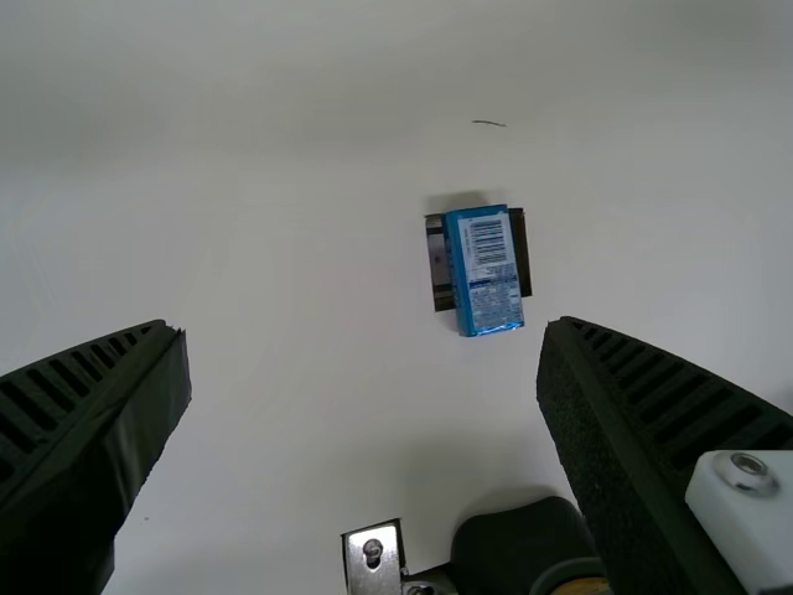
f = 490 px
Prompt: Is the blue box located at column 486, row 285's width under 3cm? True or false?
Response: false

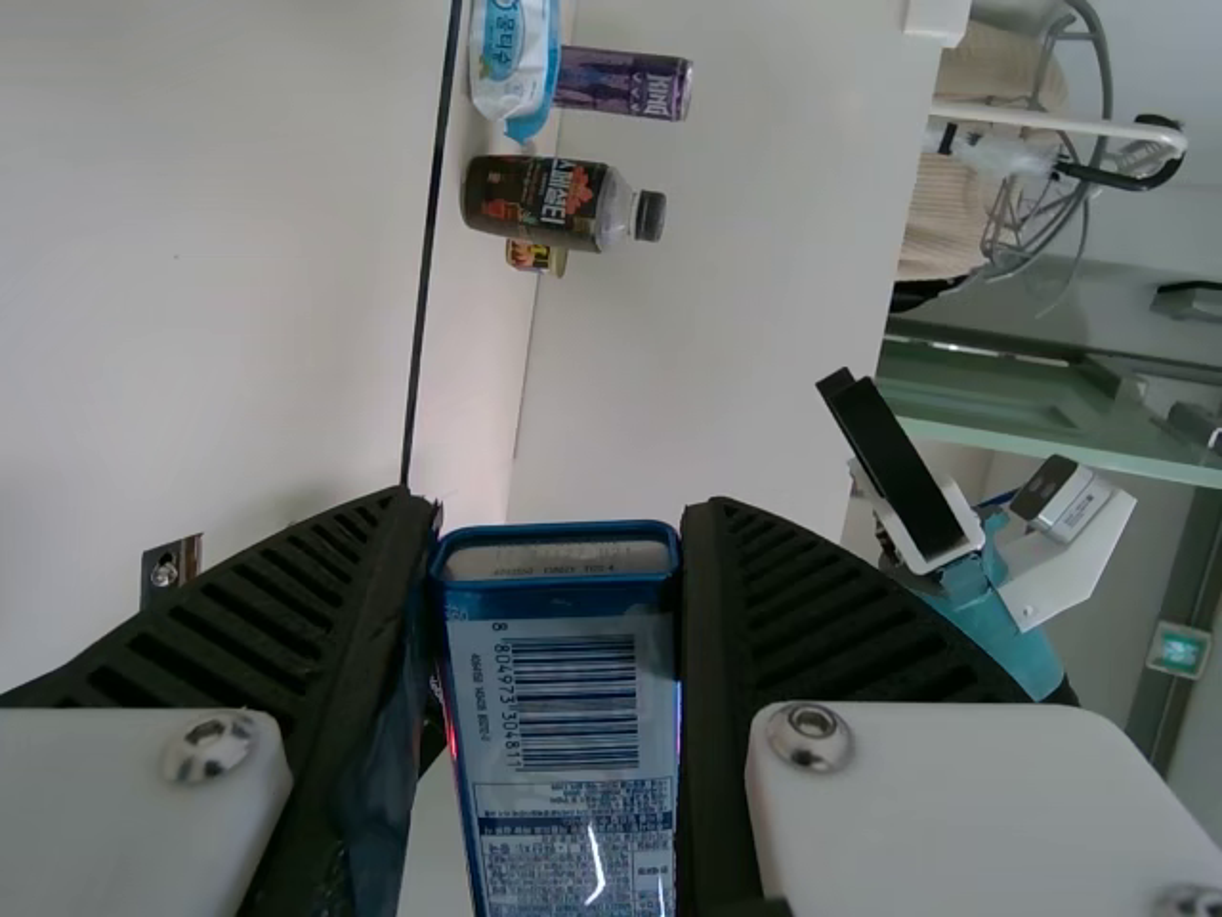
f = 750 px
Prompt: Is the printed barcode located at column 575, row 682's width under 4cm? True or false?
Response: true

